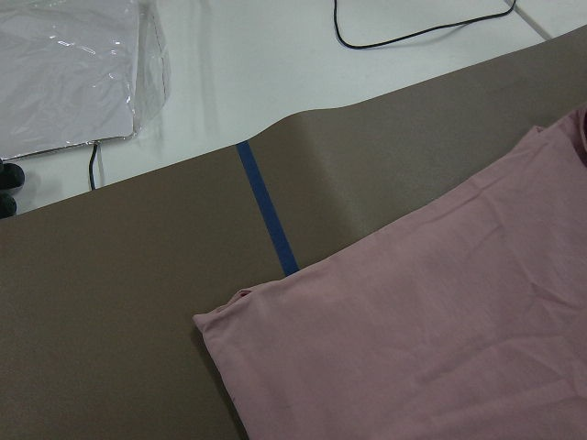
Let me know the depth of the spot at x=419, y=192. (Unit: centimetres) 30.8 centimeters.
More than 20 centimeters between the camera and the spot at x=472, y=110? Yes or no? Yes.
Compute the norm of the vector from the spot at x=308, y=74 to the spot at x=419, y=49. (Unit: centimetres) 14.5 centimeters.
